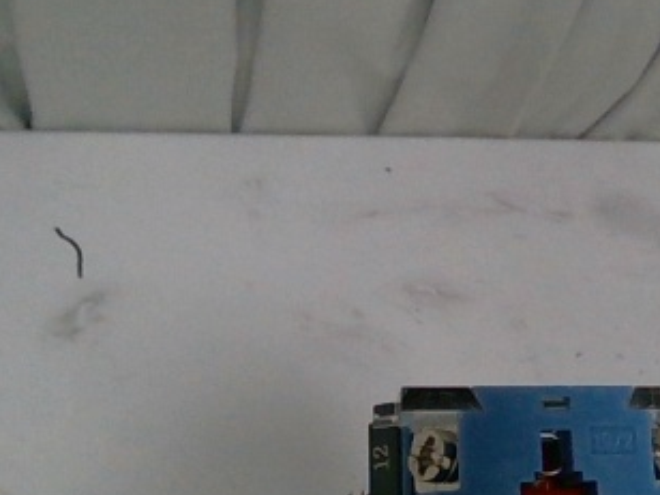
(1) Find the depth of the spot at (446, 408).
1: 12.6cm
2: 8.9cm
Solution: 2
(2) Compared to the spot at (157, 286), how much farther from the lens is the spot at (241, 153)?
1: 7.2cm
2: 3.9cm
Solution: 1
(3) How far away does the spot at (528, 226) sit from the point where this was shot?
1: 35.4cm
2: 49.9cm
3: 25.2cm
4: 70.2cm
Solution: 2
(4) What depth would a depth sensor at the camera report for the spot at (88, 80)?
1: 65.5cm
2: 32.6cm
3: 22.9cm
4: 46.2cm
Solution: 4
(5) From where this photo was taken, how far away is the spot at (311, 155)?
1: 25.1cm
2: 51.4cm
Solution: 2
